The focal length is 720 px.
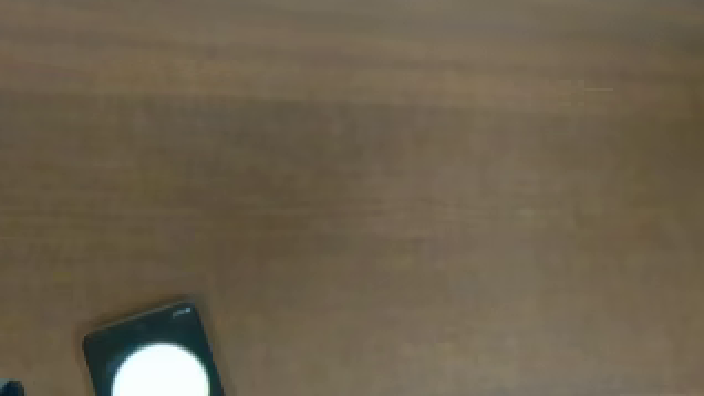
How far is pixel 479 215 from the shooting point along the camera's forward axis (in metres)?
0.562

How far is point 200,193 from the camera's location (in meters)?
0.494

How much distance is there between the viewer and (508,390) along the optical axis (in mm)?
520

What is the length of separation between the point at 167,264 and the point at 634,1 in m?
0.526

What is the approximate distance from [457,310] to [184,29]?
28.8 centimetres

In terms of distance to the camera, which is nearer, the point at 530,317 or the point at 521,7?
the point at 530,317

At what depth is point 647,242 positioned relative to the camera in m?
0.610

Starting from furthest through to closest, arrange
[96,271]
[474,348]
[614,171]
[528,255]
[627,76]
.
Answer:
[627,76]
[614,171]
[528,255]
[474,348]
[96,271]

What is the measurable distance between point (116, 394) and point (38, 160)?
15.8 centimetres

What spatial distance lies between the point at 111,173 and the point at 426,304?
0.773 feet

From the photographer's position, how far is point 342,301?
502mm

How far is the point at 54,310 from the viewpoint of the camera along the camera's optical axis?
1.444ft

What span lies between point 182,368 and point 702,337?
42.5 centimetres

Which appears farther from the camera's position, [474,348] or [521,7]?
[521,7]

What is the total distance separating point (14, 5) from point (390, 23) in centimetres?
28.3

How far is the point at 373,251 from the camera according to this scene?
1.710 ft

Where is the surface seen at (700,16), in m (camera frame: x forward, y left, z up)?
(0.733, -0.365, 0.190)

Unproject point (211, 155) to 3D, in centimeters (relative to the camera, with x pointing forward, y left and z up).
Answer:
(50.5, 9.8, 3.0)

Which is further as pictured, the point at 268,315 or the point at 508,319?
the point at 508,319

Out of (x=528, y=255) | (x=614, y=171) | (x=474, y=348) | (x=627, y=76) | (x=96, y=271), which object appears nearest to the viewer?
(x=96, y=271)

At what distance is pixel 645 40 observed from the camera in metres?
0.692

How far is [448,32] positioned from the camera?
2.012 ft

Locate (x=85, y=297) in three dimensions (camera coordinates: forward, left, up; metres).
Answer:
(0.448, 0.164, -0.061)
